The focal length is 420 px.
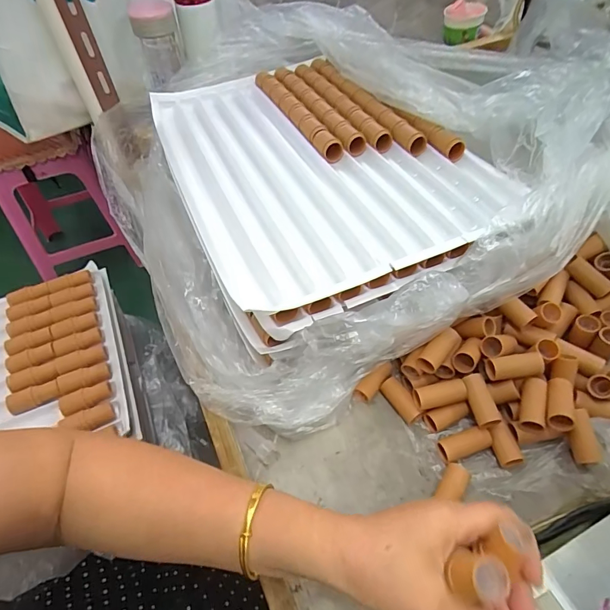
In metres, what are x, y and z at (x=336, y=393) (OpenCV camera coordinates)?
(0.032, 0.088, 0.419)

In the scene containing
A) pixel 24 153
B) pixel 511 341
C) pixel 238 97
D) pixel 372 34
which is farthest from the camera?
pixel 24 153

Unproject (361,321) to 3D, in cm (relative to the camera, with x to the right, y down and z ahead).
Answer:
(4.4, 1.3, 32.7)

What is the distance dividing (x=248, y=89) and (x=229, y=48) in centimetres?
7.0

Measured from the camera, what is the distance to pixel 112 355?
1.839ft

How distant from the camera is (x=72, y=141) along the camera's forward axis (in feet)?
4.153

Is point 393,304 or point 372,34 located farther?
point 372,34

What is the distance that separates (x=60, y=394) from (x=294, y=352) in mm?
316

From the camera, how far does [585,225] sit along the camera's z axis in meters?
0.378

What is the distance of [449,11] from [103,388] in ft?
3.007

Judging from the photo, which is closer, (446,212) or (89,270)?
(446,212)

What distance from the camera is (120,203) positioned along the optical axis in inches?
22.34

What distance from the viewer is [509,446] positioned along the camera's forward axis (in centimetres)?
37.5

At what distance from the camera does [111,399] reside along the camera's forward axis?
509mm

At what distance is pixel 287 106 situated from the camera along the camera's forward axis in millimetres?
555

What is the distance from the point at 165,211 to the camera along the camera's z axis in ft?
1.815

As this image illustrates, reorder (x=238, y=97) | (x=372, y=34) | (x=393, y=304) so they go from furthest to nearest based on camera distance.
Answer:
(x=238, y=97), (x=372, y=34), (x=393, y=304)

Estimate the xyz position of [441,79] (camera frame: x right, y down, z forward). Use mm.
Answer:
(164, -271, 506)

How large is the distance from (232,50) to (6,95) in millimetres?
314

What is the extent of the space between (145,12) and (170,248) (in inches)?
15.11

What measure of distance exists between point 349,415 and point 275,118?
38.3cm

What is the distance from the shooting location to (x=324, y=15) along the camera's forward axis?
586mm

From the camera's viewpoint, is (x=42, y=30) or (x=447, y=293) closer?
(x=447, y=293)
